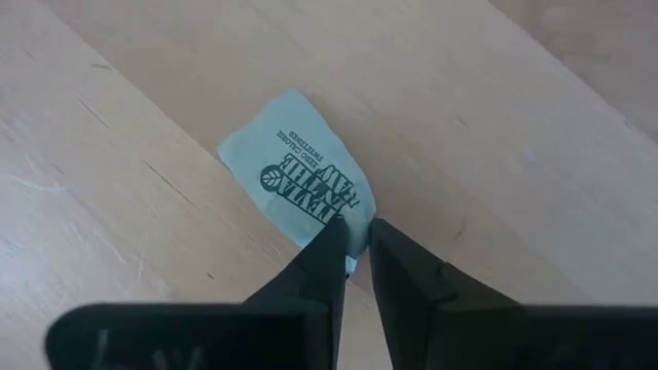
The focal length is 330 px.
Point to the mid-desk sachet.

(299, 172)

